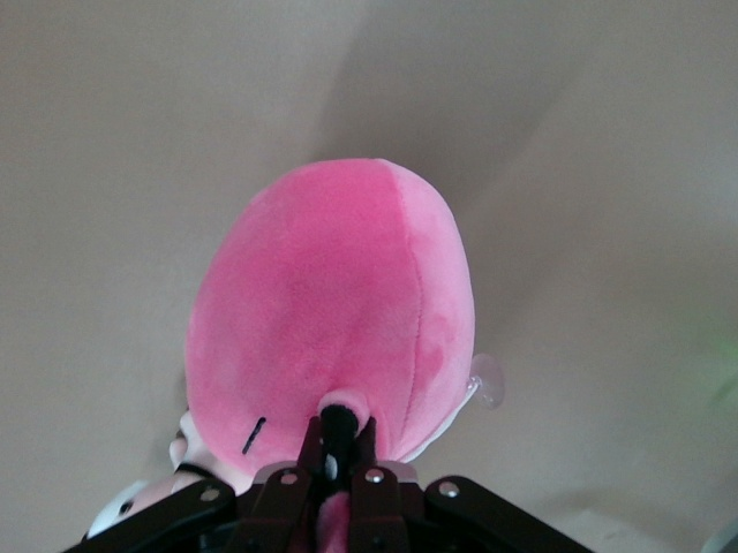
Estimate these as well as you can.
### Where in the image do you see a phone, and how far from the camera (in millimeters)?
This image doesn't seem to have a phone in it.

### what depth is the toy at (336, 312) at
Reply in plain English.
Somewhere near 167 millimetres.

